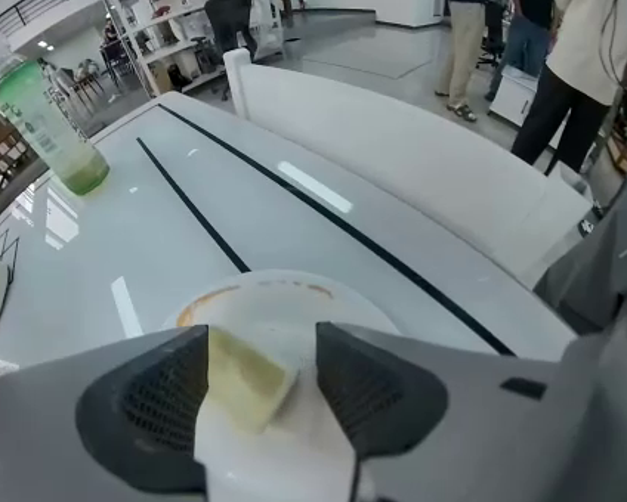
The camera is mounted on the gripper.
Question: I want to know how far the table near (x=77, y=250) is from the surface at (x=188, y=30).
Answer: 3.18 m

Question: I want to know how far the surface at (x=154, y=73) is from the plate near (x=225, y=291).
Answer: 2.95 m

Question: I want to know how far the surface at (x=334, y=123) is from the surface at (x=349, y=151).
Answer: 0.03 m

Question: I want to know how far the surface at (x=153, y=77) is from the surface at (x=278, y=19).
Answer: 1.97 m

